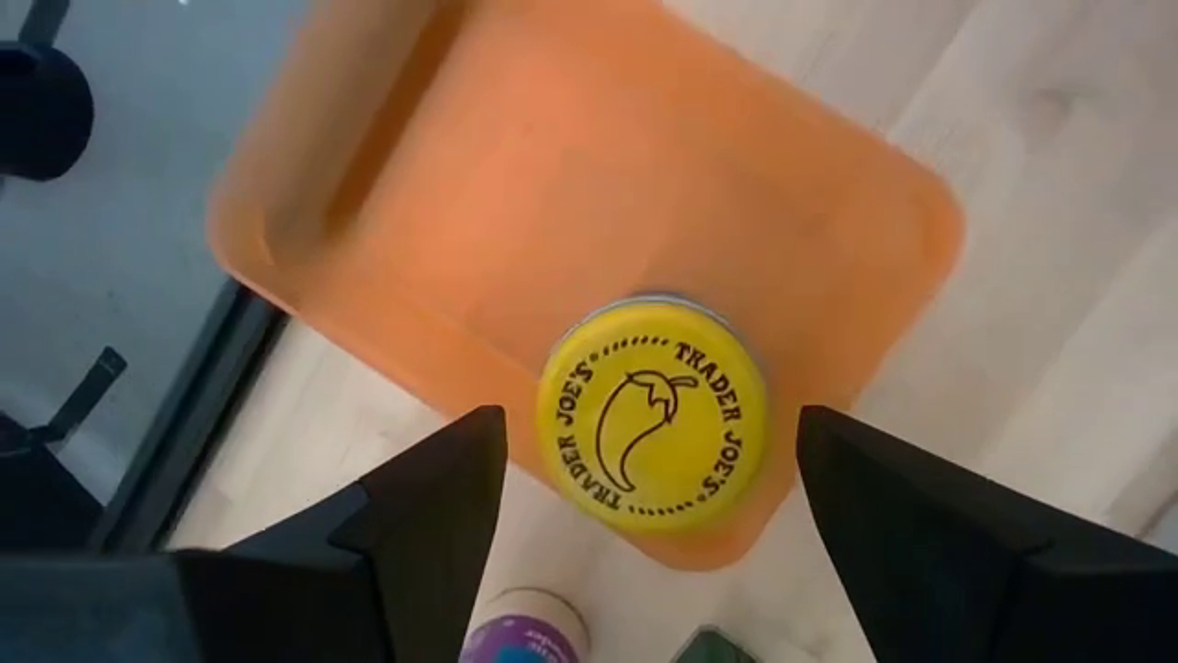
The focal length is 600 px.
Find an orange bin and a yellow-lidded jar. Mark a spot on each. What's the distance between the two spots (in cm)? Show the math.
Orange bin: pixel (521, 159), depth ≈ 22.5 cm
Yellow-lidded jar: pixel (652, 417), depth ≈ 11.8 cm
Difference in the image plane ≈ 9.1 cm
Depth difference = 22.5 − 11.8 = 10.7 cm
Distance = √(difference in the image plane² + depth difference²) = √(9.1² + 10.7²) = 14.0 cm
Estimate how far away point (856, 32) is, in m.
0.210
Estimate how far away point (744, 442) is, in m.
0.117
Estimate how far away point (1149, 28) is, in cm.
19.9
